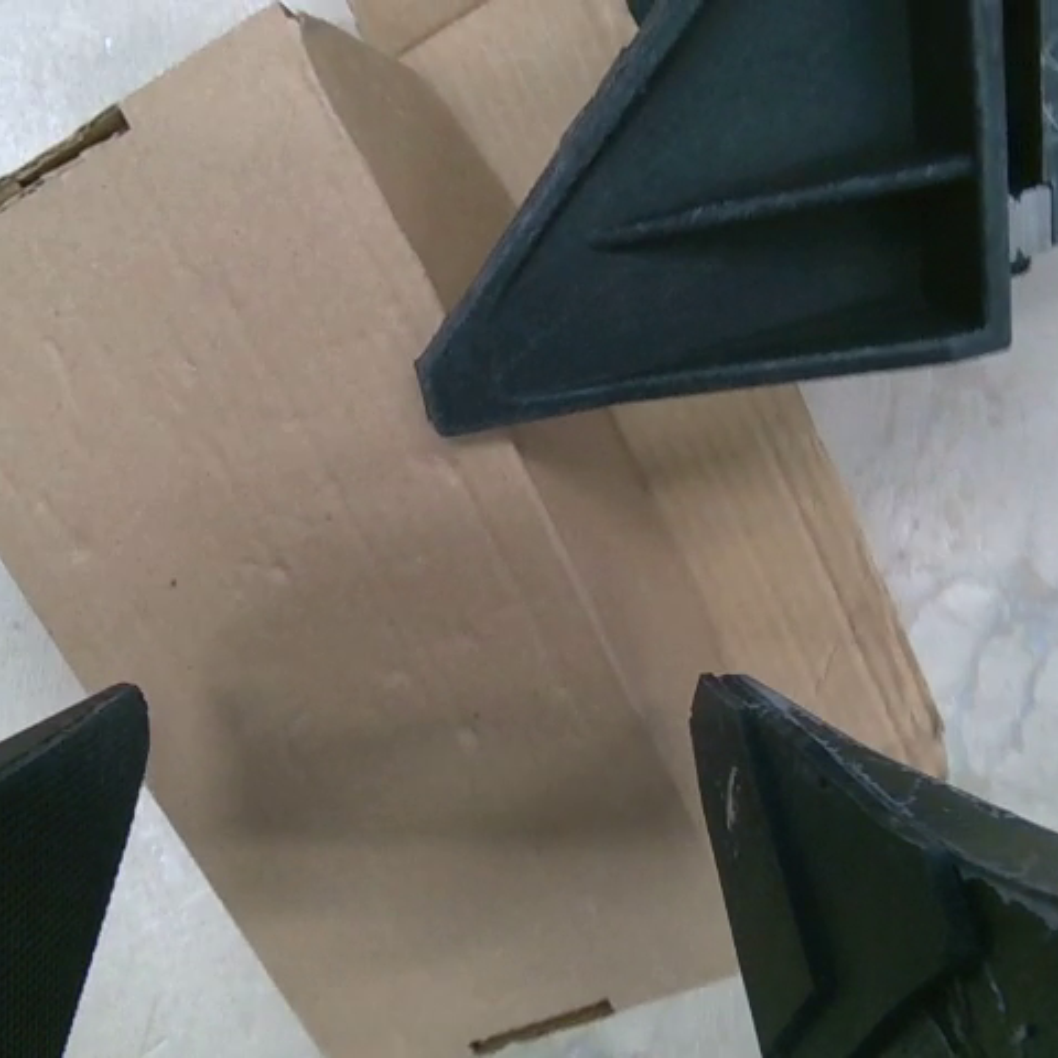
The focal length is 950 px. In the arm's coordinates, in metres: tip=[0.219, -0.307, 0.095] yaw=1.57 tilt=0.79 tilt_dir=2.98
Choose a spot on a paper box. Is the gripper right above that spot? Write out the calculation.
Paper box: at (351, 662)
Spot straight below the gripper: (425, 678)
Error right in the picture ≈ -0.013 m
Error up in the picture ≈ 0.002 m
Picture right, in the arm's axes = (cos(yaw), sin(yaw)) = (cos(1.57), sin(1.57)) = (0.001, 1.000)
Picture up, in the arm's axes = (-sin(yaw), cos(yaw)) = (-1.000, 0.001)
Move = error right × picture right + error up × picture up = -0.013 × (0.001, 1.000) + 0.002 × (-1.000, 0.001) = (-0.002, -0.013) m
New position = tip + move = (0.219, -0.307) + (-0.002, -0.013) = (0.217, -0.320) m
Distance to move = √((-0.002)² + (-0.013)²) = 0.013 m
Lined up (within 0.02 m)? 0.013 < 0.02, so yes
